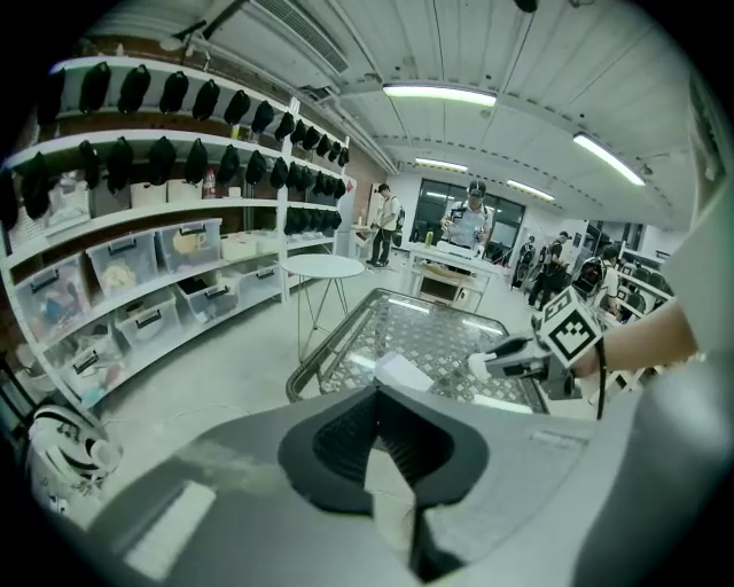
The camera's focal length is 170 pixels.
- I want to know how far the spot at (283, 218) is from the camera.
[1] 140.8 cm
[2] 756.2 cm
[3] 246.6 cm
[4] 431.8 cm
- 1
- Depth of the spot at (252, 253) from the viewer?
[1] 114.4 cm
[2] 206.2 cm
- 1
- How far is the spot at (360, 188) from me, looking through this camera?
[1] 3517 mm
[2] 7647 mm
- 1
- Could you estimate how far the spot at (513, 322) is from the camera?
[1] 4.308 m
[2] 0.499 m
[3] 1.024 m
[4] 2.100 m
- 4
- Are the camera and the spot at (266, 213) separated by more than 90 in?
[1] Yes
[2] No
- 2
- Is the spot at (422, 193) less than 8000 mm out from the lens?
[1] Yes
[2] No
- 1
